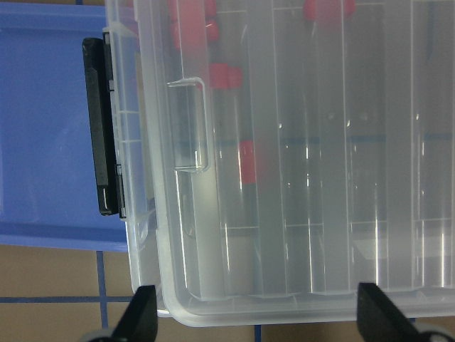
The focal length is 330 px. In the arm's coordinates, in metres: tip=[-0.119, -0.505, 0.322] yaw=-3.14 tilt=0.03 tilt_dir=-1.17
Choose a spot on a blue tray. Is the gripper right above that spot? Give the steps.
Blue tray: at (47, 188)
Where the gripper would land: (242, 191)
Error right in the picture: about -0.288 m
Error up in the picture: about 0.009 m
Picture right, in the arm's axes = (cos(yaw), sin(yaw)) = (cos(-3.14), sin(-3.14)) = (-1.000, -0.002)
Picture up, in the arm's axes = (-sin(yaw), cos(yaw)) = (0.002, -1.000)
Move = error right * picture right + error up * picture up = -0.288 * (-1.000, -0.002) + 0.009 * (0.002, -1.000) = (0.288, -0.008) m
Goal = tip + move = (-0.119, -0.505) + (0.288, -0.008) = (0.169, -0.513) m
Length of the move = sqrt(0.288^2 + (-0.008)^2) = 0.288 m
Lined up (within 0.02 m)? 0.288 >= 0.02, so no
